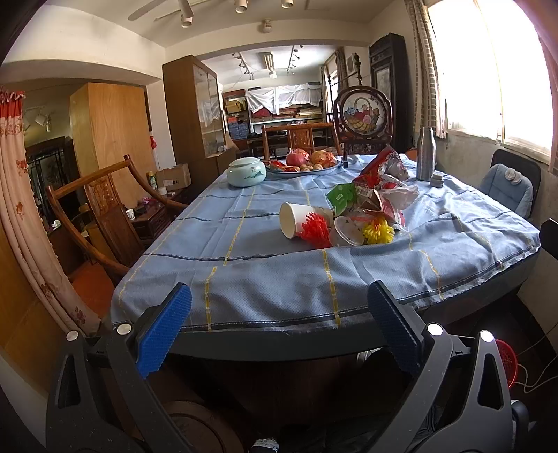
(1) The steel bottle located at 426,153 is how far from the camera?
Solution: That's 58.9 centimetres.
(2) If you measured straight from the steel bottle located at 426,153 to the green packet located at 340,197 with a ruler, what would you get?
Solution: Around 46.8 centimetres, point to point.
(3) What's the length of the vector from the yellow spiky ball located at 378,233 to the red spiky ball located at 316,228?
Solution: Roughly 9.9 centimetres.
